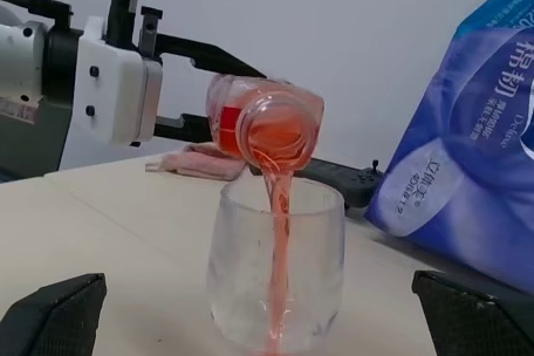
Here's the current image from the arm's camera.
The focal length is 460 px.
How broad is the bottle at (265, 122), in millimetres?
around 60 millimetres
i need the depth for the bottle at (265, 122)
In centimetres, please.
around 23.2 centimetres
